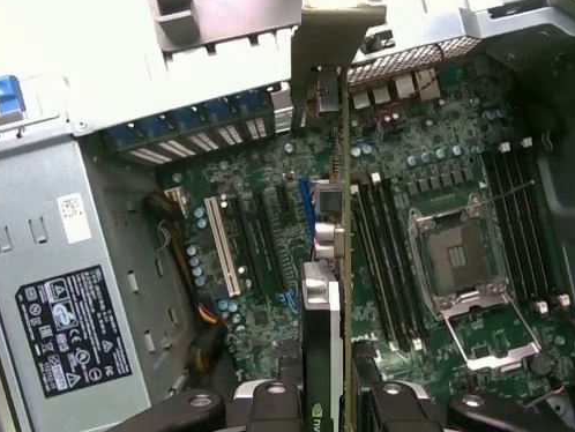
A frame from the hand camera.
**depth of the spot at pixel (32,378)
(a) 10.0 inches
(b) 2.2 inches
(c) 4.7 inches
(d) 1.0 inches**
(a) 10.0 inches

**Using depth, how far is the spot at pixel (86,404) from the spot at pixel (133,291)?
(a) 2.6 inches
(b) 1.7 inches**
(a) 2.6 inches

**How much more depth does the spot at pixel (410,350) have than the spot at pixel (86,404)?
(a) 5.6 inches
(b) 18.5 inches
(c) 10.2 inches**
(a) 5.6 inches

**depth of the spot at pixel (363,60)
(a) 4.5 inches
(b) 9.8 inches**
(b) 9.8 inches

